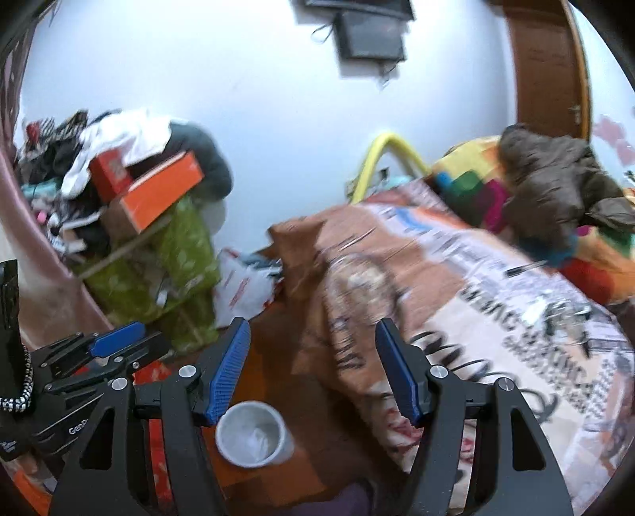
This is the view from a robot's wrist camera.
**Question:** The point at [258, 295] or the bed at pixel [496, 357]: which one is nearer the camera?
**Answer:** the bed at pixel [496, 357]

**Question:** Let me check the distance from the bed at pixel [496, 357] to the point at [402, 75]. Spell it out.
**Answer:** one hundred fifty-one centimetres

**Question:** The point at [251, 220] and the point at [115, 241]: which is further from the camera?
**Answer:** the point at [251, 220]

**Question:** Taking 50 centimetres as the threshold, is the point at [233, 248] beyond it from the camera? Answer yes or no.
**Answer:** yes

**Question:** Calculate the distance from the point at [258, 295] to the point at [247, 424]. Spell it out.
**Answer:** fifty-three centimetres

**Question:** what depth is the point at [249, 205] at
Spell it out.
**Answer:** one hundred fourteen centimetres

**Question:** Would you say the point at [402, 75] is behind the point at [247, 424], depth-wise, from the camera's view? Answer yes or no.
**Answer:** yes

